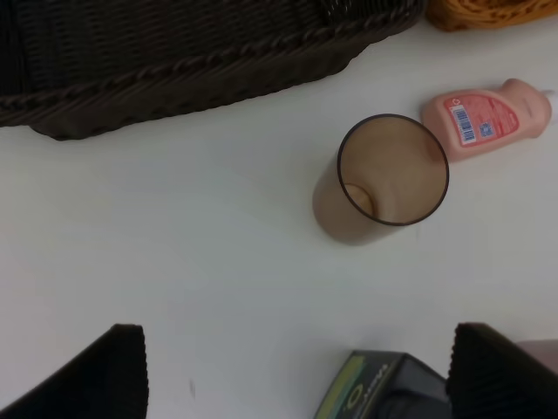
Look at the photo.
### In this image, would the dark basket at pixel (x=91, y=67) be right or left of the pink bottle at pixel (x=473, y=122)?
left

### So the gripper's too close to the dark basket at pixel (x=91, y=67) — which way should it move in the image, up or down?
down

### Would the gripper fingertips overshoot the dark basket at pixel (x=91, y=67) given a forward move of 63 cm?
yes

